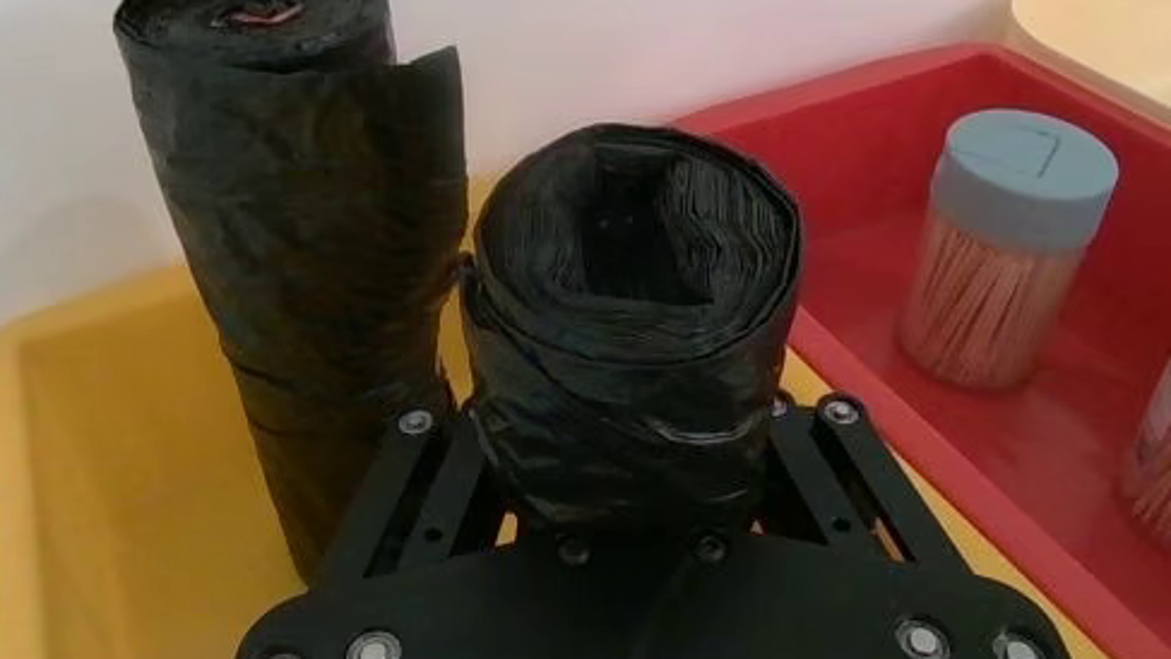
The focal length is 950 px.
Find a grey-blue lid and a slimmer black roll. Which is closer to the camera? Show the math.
Grey-blue lid: pixel (1023, 181), depth ≈ 26.9 cm
Slimmer black roll: pixel (308, 155), depth ≈ 15.6 cm
Depths: 15.6 < 26.9
Closer: slimmer black roll
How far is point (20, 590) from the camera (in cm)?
17.8
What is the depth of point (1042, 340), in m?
0.303
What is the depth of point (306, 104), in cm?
15.0
